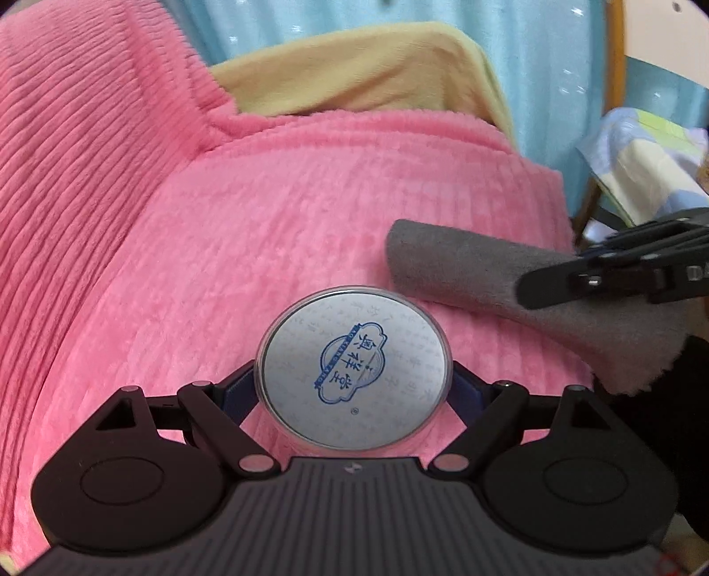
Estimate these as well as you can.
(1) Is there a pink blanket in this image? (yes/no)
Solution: yes
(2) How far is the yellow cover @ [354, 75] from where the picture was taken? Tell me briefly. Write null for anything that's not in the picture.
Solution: It's roughly 47.1 cm from the lens.
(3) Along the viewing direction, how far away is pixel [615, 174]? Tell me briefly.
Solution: It's about 44.2 cm away.
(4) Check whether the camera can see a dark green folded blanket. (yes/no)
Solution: no
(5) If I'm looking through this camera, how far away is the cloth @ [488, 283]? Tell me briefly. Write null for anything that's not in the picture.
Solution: About 17.2 cm from the camera.
